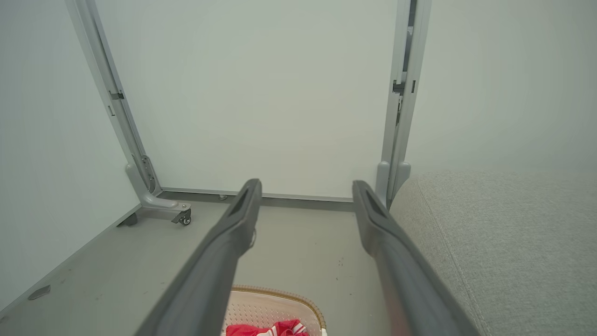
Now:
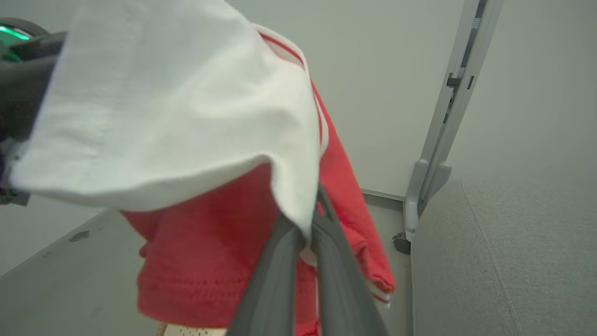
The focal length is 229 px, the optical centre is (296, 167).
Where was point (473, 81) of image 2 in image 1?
[415, 85]
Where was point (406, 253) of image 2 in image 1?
hidden
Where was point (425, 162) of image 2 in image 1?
[386, 164]
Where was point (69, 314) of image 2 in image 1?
out of view
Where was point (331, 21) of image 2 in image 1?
[279, 42]
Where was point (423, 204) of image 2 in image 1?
[390, 203]
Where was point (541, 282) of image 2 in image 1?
[493, 263]
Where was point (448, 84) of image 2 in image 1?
[394, 90]
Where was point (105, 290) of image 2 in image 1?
out of view
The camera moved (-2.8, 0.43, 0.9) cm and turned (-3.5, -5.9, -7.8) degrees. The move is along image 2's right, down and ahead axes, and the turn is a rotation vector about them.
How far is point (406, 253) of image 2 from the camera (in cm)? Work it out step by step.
In image 1: hidden, so can't triangulate
Estimated depth ≈ 68.9 cm
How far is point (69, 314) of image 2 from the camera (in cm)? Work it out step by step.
In image 1: out of view, so can't triangulate
Estimated depth ≈ 53.6 cm
